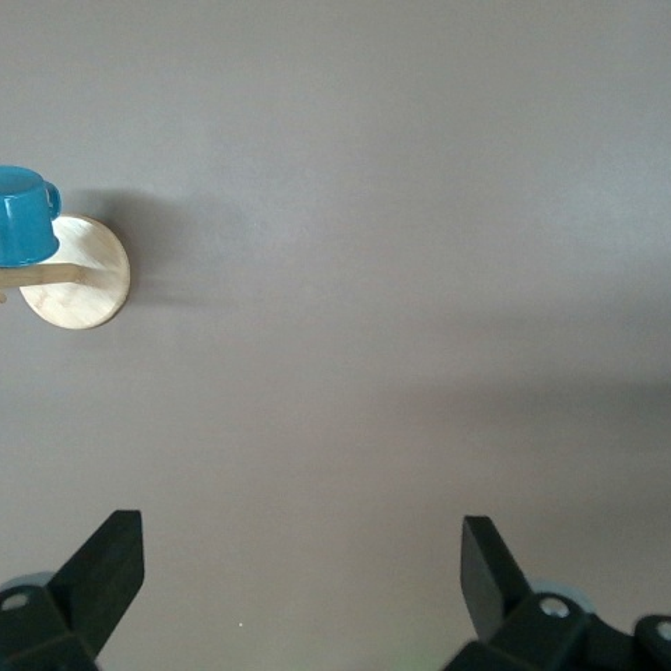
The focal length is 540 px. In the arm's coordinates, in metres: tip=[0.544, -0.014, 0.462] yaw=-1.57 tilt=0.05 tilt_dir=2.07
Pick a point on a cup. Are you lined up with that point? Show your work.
Cup: at (14, 206)
Spot straight below the gripper: (346, 350)
Offset right in the image ≈ -0.270 m
Offset up in the image ≈ 0.148 m
Image right, in the arm's axes = (cos(yaw), sin(yaw)) = (cos(-1.57), sin(-1.57)) = (0.001, -1.000)
Image up, in the arm's axes = (-sin(yaw), cos(yaw)) = (1.000, 0.001)
Move = offset right · image right + offset up · image up = -0.270 · (0.001, -1.000) + 0.148 · (1.000, 0.001) = (0.148, 0.270) m
New position = tip + move = (0.544, -0.014) + (0.148, 0.270) = (0.692, 0.256) m
Length of the move = √(0.148² + 0.270²) = 0.308 m
Lined up (within 0.02 m)? 0.308 ≥ 0.02, so no
